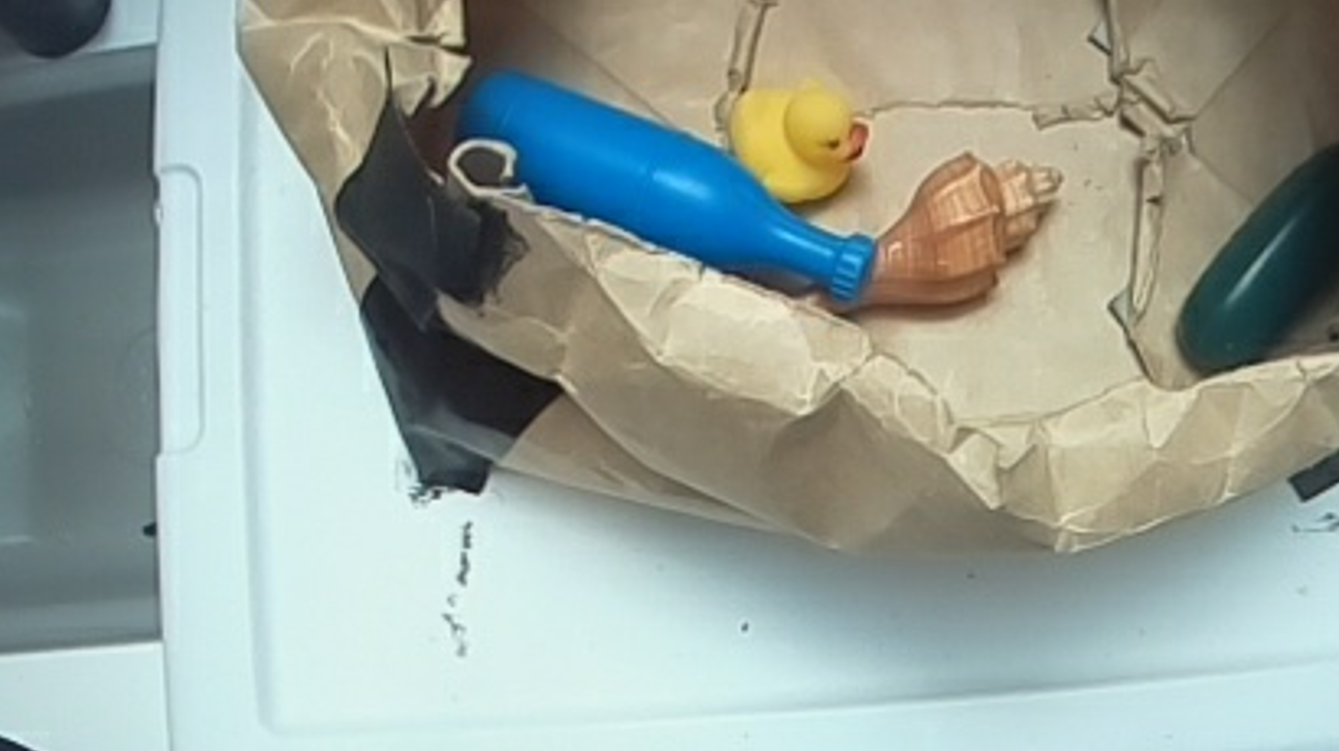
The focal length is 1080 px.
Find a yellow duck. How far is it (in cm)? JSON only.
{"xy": [795, 135], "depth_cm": 28.6}
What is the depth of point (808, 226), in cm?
27.6
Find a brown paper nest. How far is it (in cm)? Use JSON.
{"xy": [889, 416], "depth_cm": 18.9}
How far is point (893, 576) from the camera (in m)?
0.290
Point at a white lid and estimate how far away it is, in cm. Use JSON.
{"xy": [889, 631], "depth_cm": 28.9}
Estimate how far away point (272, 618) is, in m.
0.296
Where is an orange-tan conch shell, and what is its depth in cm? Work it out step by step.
Position in the image: (965, 230)
Edges: (901, 312), (1008, 164)
Size in the image = sqrt((1008 - 901)^2 + (312 - 164)^2) = 183 px
Actual size: about 4.7 cm
Depth = focal length * actual size / size in the image = 1080 * 4.7 / 183 = 27.7 cm
